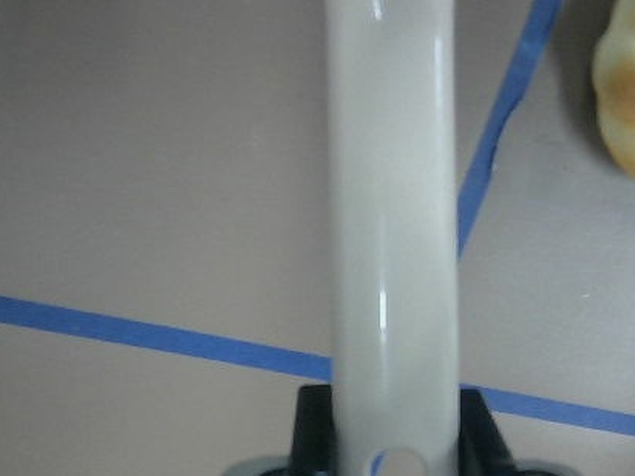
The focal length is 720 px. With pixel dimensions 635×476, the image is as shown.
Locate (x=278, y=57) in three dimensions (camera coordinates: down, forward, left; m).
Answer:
(-0.060, 0.242, 0.013)

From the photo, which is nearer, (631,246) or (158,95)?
(158,95)

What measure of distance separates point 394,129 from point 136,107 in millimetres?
138

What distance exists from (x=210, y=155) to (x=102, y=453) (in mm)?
124

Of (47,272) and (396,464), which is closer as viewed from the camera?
(396,464)

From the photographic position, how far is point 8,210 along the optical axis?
0.244 m

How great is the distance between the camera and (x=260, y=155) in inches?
9.90

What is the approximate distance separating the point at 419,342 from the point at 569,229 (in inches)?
6.88

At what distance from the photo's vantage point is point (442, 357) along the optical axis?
0.424ft

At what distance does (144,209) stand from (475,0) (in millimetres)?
134

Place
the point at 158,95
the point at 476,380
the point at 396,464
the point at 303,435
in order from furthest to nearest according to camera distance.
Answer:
the point at 476,380
the point at 158,95
the point at 396,464
the point at 303,435

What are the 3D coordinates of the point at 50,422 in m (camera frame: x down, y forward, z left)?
(0.069, 0.271, 0.100)

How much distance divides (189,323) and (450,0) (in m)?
0.173

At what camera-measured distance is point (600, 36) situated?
25.9 cm

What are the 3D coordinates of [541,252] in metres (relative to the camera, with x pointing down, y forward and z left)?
(0.006, 0.282, -0.088)

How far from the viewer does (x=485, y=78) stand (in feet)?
0.841

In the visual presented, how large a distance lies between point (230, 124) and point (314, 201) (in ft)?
0.132

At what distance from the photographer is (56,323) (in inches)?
10.21

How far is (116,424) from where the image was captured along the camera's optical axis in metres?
0.276

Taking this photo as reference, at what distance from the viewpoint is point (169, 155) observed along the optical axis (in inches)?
9.71

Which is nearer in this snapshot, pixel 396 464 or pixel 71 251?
pixel 396 464

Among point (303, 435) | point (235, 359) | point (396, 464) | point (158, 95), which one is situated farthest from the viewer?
point (235, 359)

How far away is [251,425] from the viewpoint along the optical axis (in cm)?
28.6
